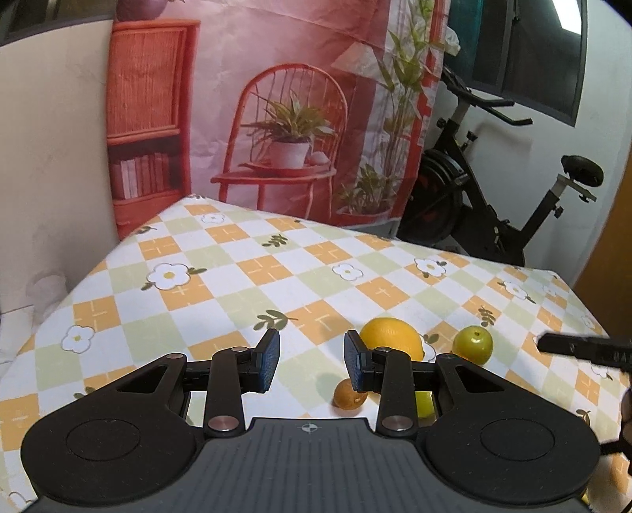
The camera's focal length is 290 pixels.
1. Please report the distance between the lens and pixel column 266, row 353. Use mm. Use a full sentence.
Pixel column 266, row 353 has a depth from the camera of 114 mm.
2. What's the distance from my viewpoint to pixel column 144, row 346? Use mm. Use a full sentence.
In this image, the depth of pixel column 144, row 346 is roughly 248 mm.
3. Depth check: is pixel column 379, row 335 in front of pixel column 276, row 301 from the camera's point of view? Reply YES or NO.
YES
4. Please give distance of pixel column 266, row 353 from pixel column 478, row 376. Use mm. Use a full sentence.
The distance separating pixel column 266, row 353 and pixel column 478, row 376 is roughly 79 mm.
